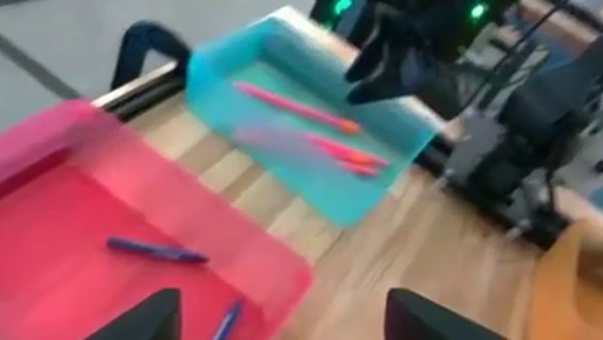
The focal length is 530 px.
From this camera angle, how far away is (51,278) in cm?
39.1

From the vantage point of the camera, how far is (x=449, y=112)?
17.84 inches

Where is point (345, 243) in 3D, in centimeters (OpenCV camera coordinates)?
(4.5, 7.8, 56.1)

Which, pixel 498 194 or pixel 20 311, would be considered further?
pixel 498 194

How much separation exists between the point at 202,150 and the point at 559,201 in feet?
1.593

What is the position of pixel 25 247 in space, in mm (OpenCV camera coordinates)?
(-220, 61, 399)

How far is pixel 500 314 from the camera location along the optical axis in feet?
1.906

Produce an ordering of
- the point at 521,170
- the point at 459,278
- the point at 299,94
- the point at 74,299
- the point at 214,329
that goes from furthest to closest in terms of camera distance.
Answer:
the point at 299,94, the point at 521,170, the point at 459,278, the point at 214,329, the point at 74,299

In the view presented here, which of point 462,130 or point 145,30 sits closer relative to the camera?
point 145,30

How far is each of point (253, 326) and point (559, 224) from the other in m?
0.460

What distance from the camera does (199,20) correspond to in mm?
2652

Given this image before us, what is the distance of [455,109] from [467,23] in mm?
66

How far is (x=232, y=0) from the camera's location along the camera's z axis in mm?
2933

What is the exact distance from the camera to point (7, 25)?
6.707 feet

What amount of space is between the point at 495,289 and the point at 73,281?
45.0 cm

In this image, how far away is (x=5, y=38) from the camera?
1.982 metres

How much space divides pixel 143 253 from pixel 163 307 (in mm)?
375

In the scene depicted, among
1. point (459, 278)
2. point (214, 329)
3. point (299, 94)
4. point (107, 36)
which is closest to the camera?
point (214, 329)

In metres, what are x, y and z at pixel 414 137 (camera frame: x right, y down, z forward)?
(0.141, -0.040, 0.702)

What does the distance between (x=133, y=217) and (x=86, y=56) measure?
1847mm

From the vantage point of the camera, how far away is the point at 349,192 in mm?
558

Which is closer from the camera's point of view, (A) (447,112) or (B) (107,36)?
(A) (447,112)

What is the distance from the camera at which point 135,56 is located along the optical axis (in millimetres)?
641
